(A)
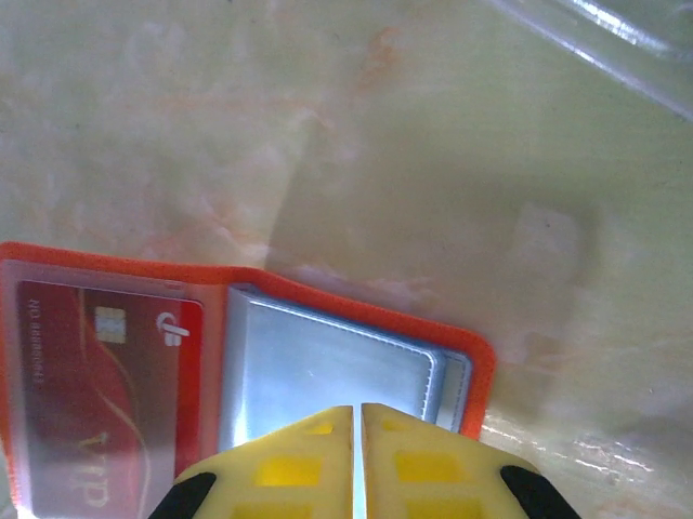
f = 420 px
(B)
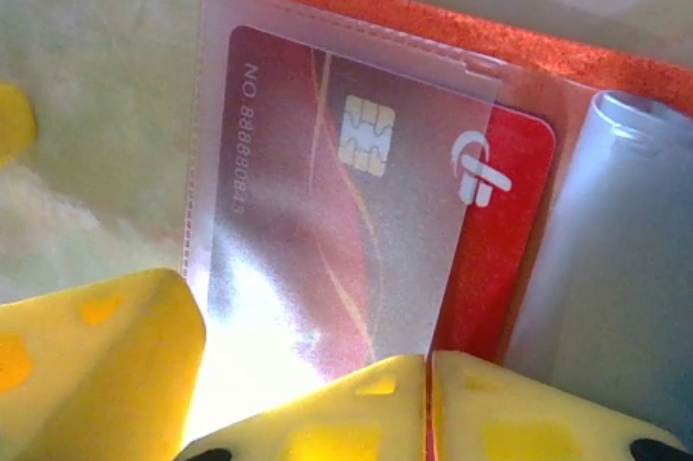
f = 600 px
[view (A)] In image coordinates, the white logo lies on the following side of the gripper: left.
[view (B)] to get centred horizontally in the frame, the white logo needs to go left.
